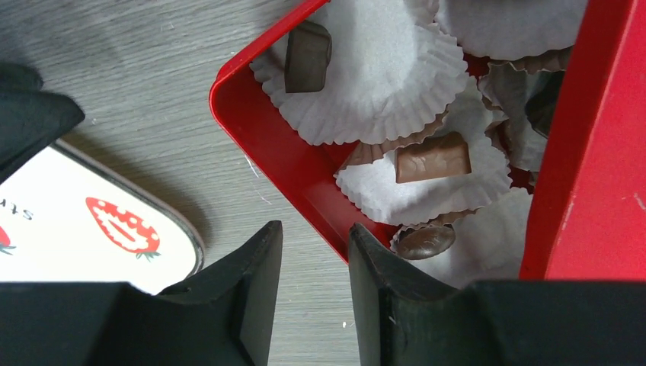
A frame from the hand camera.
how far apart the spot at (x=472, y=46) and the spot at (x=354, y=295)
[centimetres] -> approx. 10.8cm
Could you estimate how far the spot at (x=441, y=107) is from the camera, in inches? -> approx. 5.4in
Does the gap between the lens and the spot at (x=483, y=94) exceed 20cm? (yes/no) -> no
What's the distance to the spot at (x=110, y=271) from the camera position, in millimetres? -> approx. 280mm
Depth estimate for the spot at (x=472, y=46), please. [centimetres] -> approx. 13.1cm
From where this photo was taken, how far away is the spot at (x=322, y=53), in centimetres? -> approx. 13.7cm
